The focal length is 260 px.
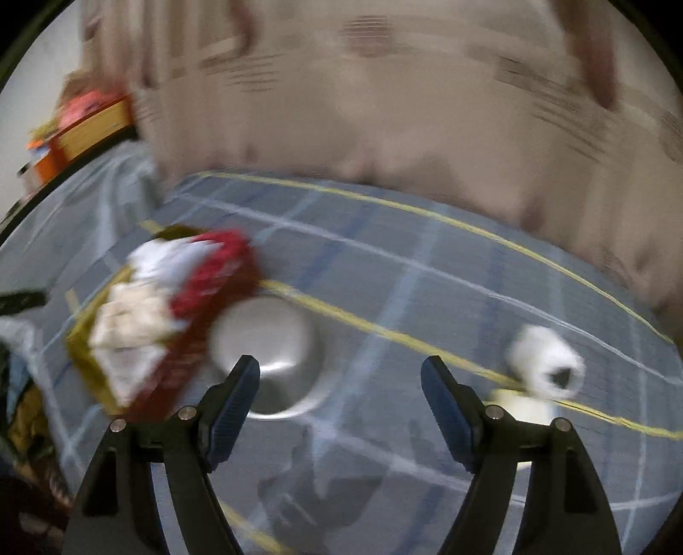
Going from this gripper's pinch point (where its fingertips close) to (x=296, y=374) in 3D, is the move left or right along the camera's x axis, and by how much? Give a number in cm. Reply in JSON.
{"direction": "left", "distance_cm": 3.5}

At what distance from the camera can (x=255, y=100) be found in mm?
396

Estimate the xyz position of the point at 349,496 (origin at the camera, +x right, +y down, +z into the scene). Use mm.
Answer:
(7, 154, 152)

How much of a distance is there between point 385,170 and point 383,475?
0.424 metres

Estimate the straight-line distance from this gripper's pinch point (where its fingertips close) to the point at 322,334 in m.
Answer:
0.129

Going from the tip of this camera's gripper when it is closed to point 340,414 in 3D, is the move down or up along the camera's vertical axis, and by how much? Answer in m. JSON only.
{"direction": "down", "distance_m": 0.067}

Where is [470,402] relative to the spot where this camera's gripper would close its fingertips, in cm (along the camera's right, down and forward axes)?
(4.2, 0.1, -5.6)

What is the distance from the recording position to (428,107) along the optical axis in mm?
301

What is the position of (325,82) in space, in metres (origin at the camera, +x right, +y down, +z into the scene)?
(-0.024, -0.332, 0.324)

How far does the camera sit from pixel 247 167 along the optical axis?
1.792 ft

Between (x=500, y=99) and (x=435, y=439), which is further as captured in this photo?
(x=500, y=99)

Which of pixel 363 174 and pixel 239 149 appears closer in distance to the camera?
pixel 363 174

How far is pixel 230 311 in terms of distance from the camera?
0.225 m

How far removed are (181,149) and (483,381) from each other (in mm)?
743

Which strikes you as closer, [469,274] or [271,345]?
[271,345]

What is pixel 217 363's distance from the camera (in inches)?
7.76

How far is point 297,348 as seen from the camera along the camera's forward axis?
20.2 cm

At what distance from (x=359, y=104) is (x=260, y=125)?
222 mm

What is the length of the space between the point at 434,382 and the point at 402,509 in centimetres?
13.8

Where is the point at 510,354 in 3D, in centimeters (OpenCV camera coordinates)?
(17.6, 6.7, 22.5)

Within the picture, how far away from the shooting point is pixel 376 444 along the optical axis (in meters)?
0.181

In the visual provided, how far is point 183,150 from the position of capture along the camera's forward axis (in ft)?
1.645

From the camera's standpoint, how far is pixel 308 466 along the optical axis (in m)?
0.170

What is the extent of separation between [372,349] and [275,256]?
0.578 ft

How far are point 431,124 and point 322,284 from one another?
0.286 m

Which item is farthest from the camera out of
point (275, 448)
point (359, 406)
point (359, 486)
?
point (359, 406)

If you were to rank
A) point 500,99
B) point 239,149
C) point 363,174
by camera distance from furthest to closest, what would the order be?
point 239,149
point 363,174
point 500,99
